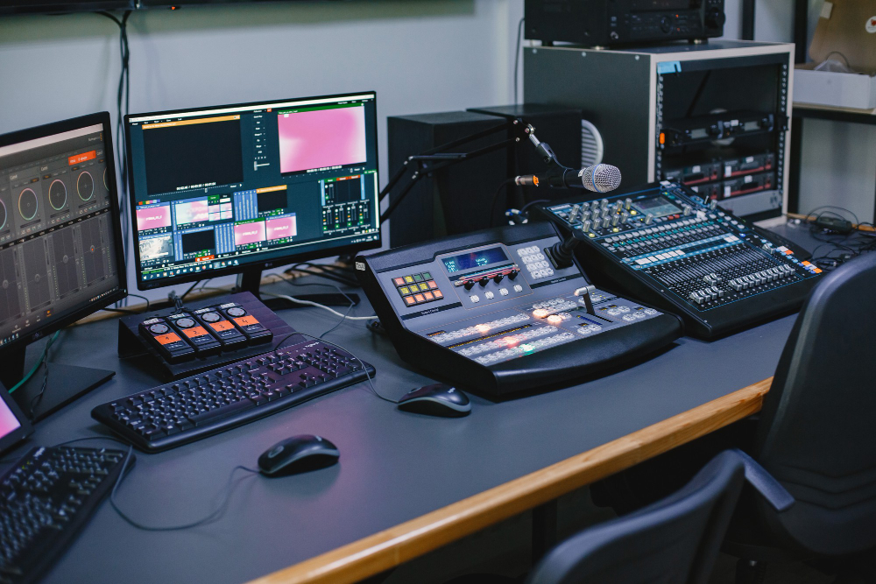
> Hey, how wide's the computer monitor at column 251, row 186? Reply in plain English.
The estimated width of the computer monitor at column 251, row 186 is 1.4 feet.
> Along whichever side is longest, how long is the microphone at column 577, row 179? Reply in plain English.
At its longest, the microphone at column 577, row 179 measures roughly 0.6 feet.
> What's your best estimate of how long the black keyboard at column 230, row 396 is? Reply in plain English.
The object referred to as the black keyboard at column 230, row 396 is roughly 1.3 feet long.
> Could you estimate how far the computer monitor at column 251, row 186 is from the camera? Reply in plain English.
Seen from the camera, the computer monitor at column 251, row 186 lies at a depth of 7.6 feet.
> Depth reading at the microphone at column 577, row 179? Reply in plain English.
The depth of the microphone at column 577, row 179 is 7.3 feet.
> Estimate the real-world distance between the mouse cable at column 183, row 525 and the black cable at column 121, row 118. Reply in plain English.
From the mouse cable at column 183, row 525 to the black cable at column 121, row 118 it is 3.5 feet.
